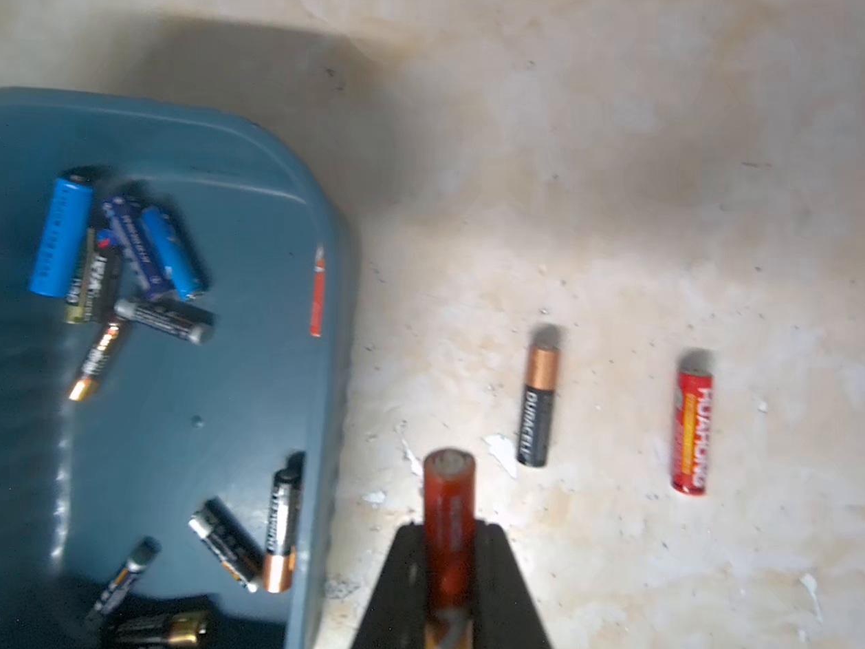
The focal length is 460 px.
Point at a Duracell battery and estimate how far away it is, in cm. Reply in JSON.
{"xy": [542, 363], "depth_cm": 19.5}
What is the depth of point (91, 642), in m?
0.217
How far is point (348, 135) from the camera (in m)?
0.211
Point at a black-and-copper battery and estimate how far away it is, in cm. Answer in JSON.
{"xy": [285, 495], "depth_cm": 20.7}
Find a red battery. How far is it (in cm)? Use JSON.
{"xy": [693, 401], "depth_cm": 19.1}
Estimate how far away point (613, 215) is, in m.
0.202
